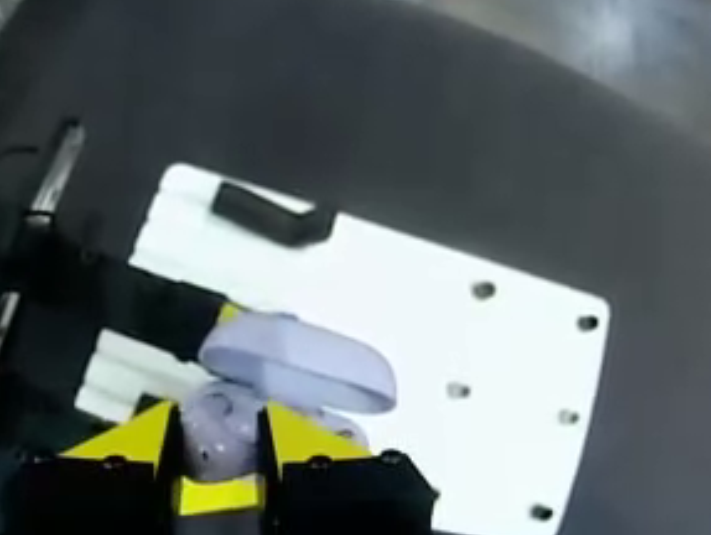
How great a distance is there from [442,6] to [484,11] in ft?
0.407

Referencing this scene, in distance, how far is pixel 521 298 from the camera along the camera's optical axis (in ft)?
1.018

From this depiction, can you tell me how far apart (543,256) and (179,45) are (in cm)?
27.4

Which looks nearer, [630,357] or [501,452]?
[501,452]

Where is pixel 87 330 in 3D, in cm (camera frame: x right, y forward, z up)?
(-14.4, 25.9, -3.7)

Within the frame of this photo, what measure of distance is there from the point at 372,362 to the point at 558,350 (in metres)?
0.224

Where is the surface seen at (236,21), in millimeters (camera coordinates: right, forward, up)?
(-76, 321, 167)

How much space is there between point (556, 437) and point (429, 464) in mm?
83

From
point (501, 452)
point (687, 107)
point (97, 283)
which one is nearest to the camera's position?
point (97, 283)

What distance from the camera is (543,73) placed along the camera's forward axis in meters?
0.362

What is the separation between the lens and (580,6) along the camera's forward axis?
1327 mm

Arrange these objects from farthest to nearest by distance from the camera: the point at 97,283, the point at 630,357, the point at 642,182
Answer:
the point at 642,182, the point at 630,357, the point at 97,283

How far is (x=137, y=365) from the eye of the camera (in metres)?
0.260

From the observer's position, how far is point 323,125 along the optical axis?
1.035 ft

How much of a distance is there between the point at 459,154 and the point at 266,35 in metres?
0.150

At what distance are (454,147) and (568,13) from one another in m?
1.302

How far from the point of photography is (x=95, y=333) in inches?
10.22

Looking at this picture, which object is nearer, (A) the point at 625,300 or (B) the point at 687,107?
(A) the point at 625,300

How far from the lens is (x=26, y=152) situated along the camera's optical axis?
0.273 metres

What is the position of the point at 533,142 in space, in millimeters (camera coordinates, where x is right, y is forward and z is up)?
(127, 344, 83)

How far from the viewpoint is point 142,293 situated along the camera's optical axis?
136 millimetres

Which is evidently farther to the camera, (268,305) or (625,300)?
(625,300)

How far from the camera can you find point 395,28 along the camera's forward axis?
34.4 centimetres
